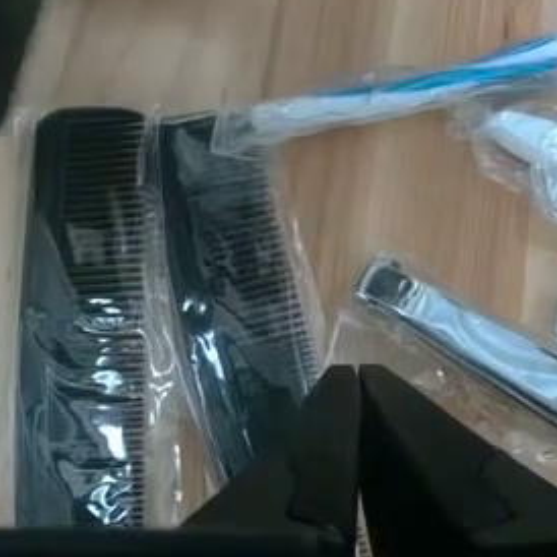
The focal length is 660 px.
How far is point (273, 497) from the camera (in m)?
0.063
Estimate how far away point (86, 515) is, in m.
0.146
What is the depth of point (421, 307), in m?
0.166
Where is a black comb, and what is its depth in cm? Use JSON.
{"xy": [82, 409], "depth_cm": 15.2}
